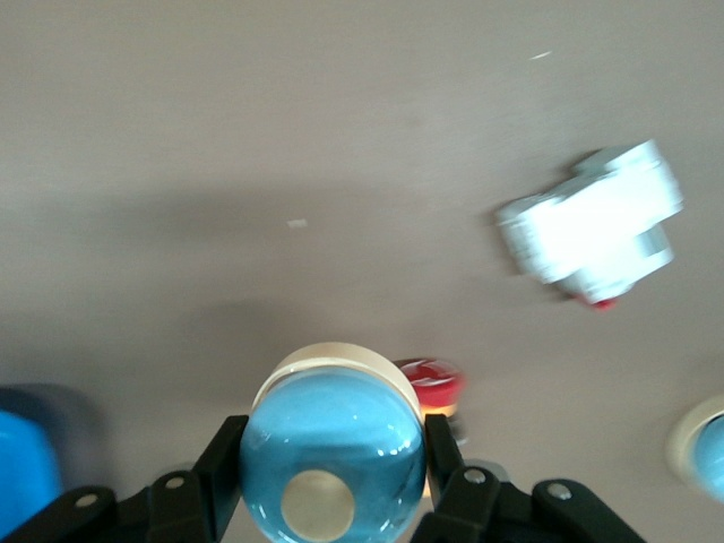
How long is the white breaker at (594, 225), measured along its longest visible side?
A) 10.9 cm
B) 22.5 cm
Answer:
A
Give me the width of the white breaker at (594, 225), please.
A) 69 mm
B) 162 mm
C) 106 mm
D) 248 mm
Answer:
A
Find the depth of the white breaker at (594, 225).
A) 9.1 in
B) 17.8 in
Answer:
A
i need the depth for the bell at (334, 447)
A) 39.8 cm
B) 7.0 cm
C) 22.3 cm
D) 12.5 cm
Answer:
D
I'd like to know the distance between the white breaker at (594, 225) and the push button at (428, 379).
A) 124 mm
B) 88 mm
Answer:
A
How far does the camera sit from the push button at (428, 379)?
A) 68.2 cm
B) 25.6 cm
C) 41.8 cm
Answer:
B
